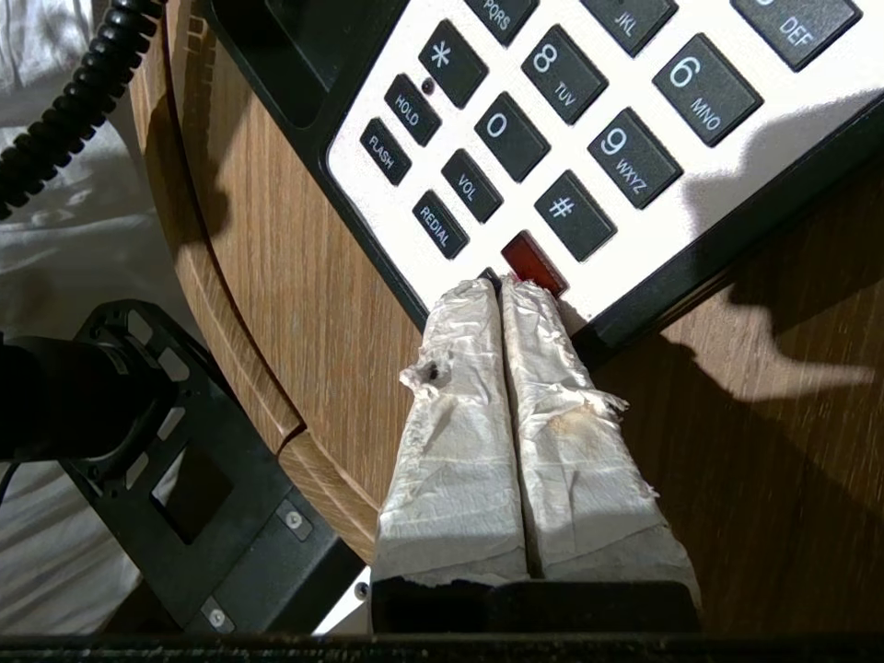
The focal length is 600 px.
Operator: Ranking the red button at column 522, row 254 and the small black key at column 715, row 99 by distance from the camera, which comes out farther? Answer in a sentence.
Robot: I think the red button.
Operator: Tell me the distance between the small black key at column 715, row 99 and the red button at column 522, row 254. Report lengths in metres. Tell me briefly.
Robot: ~0.049m
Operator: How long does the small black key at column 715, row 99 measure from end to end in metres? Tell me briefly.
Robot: About 0.017m.
